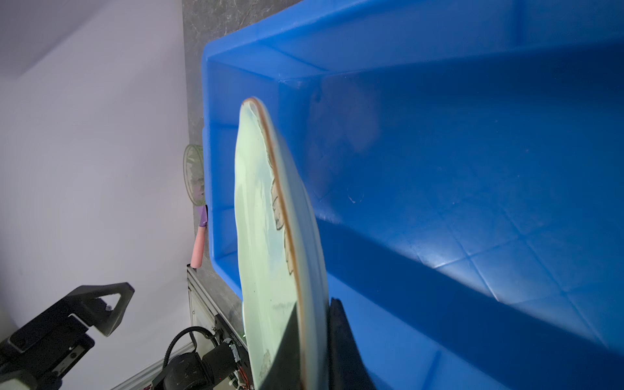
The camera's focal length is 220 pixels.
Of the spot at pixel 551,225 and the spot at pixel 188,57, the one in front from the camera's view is the spot at pixel 551,225.
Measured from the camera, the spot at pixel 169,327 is 704 millimeters away.
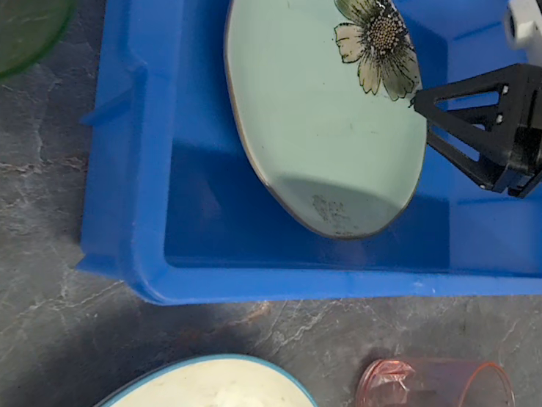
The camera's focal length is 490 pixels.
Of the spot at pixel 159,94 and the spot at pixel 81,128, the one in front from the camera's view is the spot at pixel 159,94.
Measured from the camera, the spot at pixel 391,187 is 383 millimeters away.
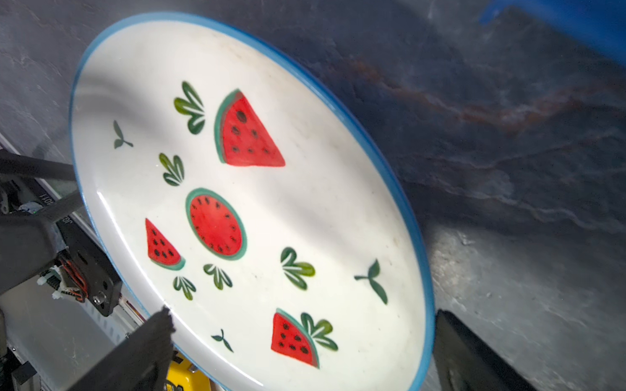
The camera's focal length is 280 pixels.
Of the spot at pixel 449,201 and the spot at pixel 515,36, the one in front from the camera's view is the spot at pixel 515,36.
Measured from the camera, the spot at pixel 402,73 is 106 millimeters away.
